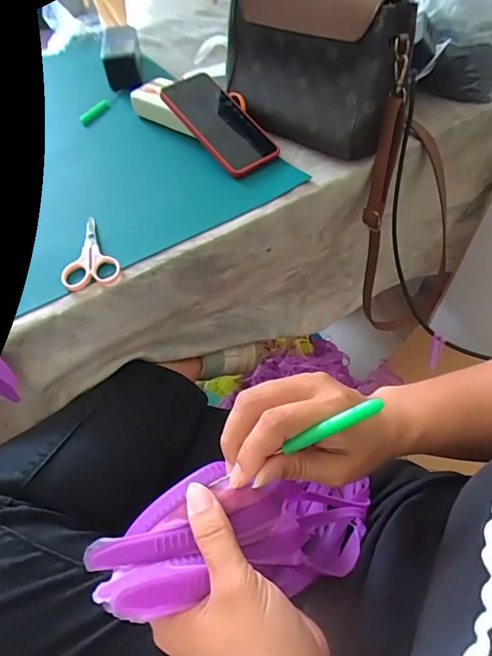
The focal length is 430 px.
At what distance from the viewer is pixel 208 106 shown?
560 millimetres

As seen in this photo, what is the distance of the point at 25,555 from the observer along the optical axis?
0.989ft

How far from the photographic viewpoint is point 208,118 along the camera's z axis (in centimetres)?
56.2

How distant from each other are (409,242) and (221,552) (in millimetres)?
757

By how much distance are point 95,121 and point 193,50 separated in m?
0.258

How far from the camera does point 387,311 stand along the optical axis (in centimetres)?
116.9

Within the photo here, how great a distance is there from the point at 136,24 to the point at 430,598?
2.061 metres

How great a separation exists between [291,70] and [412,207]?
0.316m

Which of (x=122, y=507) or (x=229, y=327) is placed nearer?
(x=122, y=507)

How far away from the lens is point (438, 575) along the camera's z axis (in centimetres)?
22.1

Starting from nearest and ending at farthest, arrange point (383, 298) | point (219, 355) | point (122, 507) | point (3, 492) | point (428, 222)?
point (3, 492)
point (122, 507)
point (219, 355)
point (428, 222)
point (383, 298)

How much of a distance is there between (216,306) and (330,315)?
0.253 meters

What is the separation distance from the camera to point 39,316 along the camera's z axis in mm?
413

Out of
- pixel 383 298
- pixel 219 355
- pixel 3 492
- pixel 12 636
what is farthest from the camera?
pixel 383 298

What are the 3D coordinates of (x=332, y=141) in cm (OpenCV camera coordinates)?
(10.5, -22.7, 52.3)

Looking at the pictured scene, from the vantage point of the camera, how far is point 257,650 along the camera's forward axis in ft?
0.676

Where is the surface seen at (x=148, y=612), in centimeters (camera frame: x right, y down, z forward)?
(-4.9, 14.2, 21.5)

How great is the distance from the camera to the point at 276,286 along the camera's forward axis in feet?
2.072

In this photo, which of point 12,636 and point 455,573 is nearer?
point 455,573

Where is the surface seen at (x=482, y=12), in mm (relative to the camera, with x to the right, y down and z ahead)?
(313, -417, 568)

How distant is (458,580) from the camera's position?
0.673 feet

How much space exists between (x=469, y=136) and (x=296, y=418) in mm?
605

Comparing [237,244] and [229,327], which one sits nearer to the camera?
[237,244]
